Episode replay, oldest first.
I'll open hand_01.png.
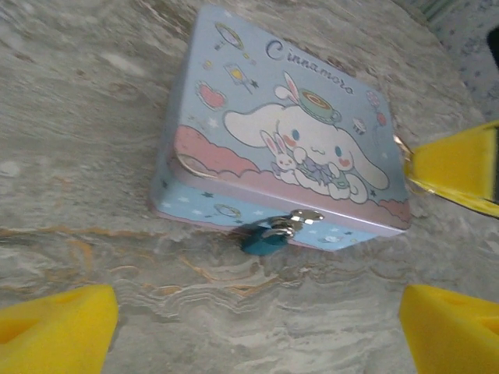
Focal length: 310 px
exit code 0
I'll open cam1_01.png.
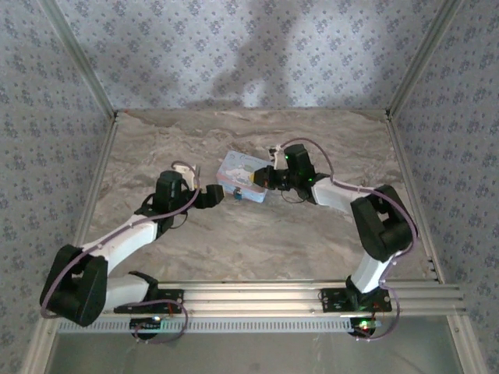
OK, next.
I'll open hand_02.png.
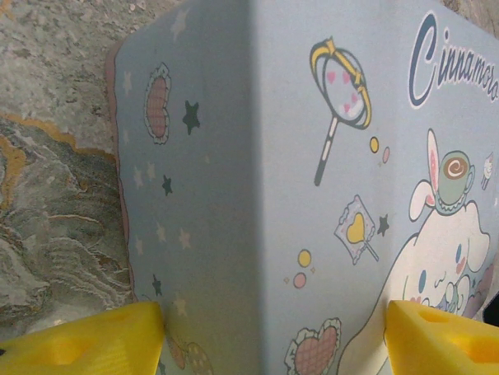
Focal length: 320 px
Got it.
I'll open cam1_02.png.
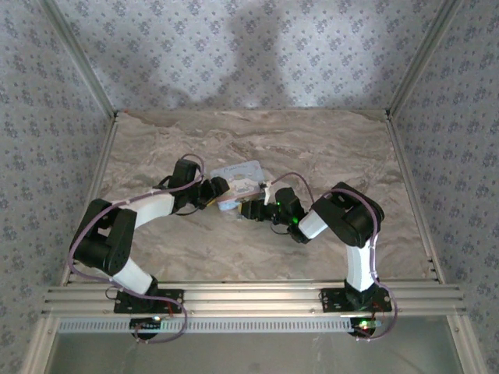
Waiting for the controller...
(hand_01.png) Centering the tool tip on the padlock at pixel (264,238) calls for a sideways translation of 0.3 inches to the right.
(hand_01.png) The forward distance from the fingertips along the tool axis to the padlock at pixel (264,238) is 3.8 inches.
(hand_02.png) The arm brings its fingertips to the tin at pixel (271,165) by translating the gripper 0.0 inches to the right, 2.1 inches up and 0.6 inches back.
